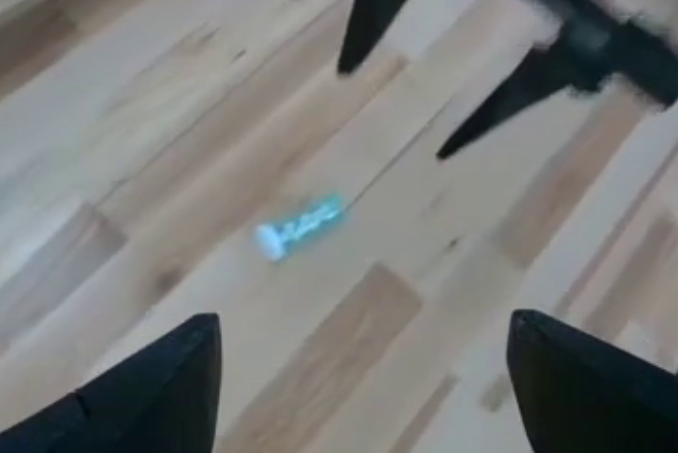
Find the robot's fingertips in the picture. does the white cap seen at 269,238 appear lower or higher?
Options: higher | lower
higher
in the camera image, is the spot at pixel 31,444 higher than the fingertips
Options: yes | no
no
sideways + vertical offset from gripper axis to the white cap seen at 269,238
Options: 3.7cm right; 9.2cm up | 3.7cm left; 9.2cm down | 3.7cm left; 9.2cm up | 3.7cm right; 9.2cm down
3.7cm left; 9.2cm down
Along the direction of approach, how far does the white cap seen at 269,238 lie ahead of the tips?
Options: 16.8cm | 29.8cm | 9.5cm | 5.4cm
29.8cm
